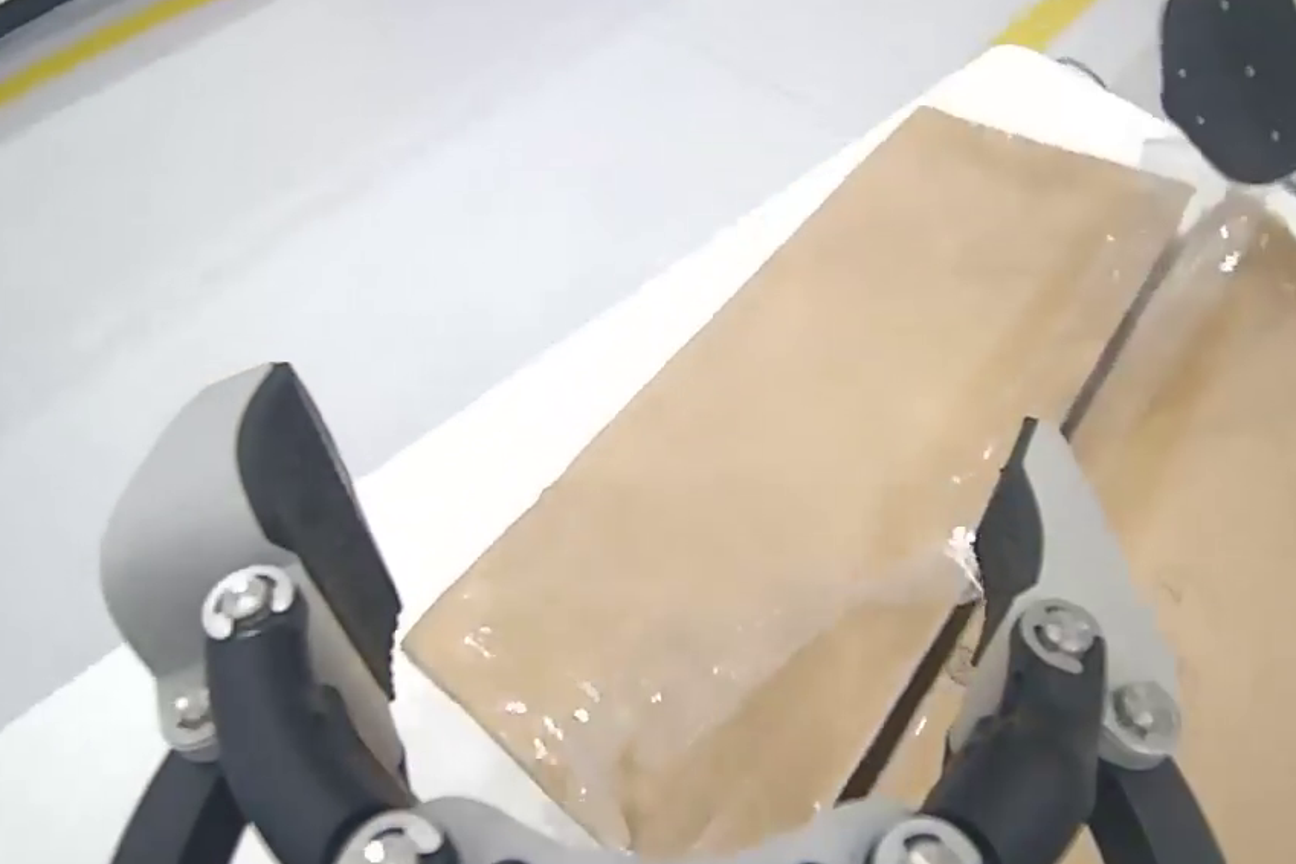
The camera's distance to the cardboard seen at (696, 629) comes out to 0.200 metres.
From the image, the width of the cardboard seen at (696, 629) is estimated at 0.114 metres.
